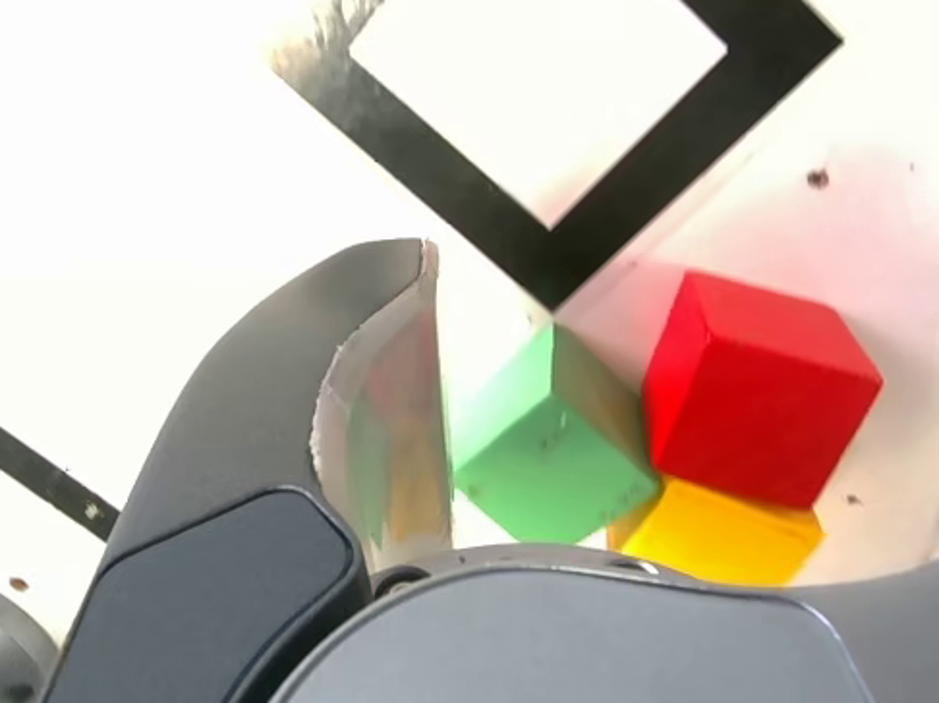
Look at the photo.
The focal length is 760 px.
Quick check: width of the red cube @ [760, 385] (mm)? 52 millimeters wide.
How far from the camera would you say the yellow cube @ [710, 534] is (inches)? Depth: 7.5 inches.
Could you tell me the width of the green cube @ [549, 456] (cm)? My estimate is 5.3 centimeters.
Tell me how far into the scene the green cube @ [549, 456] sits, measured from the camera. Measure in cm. Somewhere near 18.9 centimeters.
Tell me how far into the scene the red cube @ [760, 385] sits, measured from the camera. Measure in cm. Approximately 17.1 centimeters.
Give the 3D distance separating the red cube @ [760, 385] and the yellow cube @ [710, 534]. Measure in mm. Looks like 45 millimeters.
